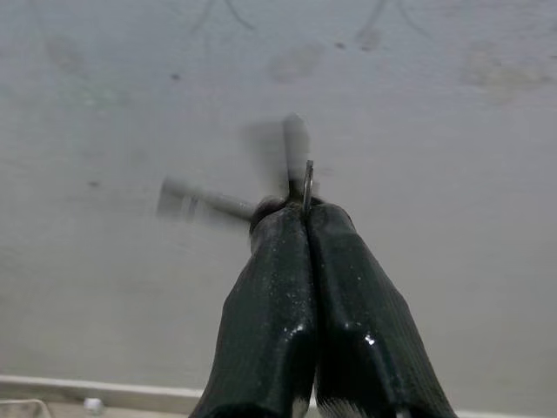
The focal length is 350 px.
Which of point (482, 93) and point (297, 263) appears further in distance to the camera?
point (482, 93)

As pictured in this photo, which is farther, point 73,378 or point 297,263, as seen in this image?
point 73,378

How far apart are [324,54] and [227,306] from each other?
1.690ft

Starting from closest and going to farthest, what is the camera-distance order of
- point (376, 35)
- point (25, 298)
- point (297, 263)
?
point (297, 263) → point (376, 35) → point (25, 298)

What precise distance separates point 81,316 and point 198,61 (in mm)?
655

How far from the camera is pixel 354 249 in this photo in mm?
70

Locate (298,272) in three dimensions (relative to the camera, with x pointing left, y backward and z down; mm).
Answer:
(-4, -66, 12)

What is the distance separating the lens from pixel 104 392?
91.3 centimetres

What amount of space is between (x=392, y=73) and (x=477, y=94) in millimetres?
128

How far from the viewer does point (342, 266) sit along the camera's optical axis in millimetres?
66

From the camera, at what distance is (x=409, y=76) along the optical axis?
51.5cm

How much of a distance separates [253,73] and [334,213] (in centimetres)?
49.7

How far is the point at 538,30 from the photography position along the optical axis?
47.2cm

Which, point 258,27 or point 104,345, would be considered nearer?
point 258,27

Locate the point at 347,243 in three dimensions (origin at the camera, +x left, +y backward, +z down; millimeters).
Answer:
(-14, -72, 8)

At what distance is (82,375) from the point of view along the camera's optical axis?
2.964 ft

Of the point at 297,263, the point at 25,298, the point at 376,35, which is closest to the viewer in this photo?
the point at 297,263

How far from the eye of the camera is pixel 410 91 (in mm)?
524

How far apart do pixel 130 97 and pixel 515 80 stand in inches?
23.09

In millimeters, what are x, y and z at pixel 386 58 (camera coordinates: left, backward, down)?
(-157, -508, -212)

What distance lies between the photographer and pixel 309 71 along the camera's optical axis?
0.527 m

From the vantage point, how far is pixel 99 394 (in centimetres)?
92.2
